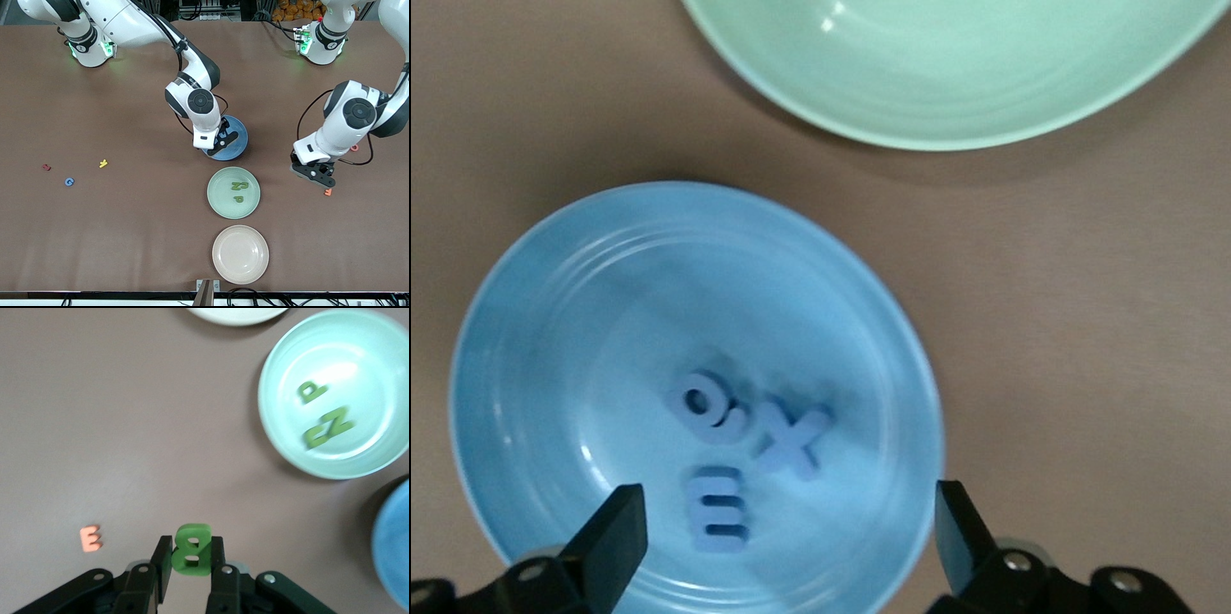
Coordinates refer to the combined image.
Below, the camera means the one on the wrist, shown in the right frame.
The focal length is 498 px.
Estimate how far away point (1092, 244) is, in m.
0.189
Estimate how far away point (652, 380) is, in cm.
21.8
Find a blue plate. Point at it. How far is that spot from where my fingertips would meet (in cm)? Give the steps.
Where the fingertips would meet: at (790, 489), depth ≈ 16.4 cm
Blue plate: at (552, 321), depth ≈ 21.4 cm
Ahead = object depth - fingertip depth = 21.4 - 16.4 = 5.0 cm
Right of the fingertips ≈ -10.7 cm
Down from the fingertips ≈ -5.4 cm
Total distance = sqrt(ahead^2 + right^2 + down^2) = sqrt(5.0^2 + (-10.7)^2 + (-5.4)^2) = 13.0 cm
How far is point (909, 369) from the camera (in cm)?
19.0
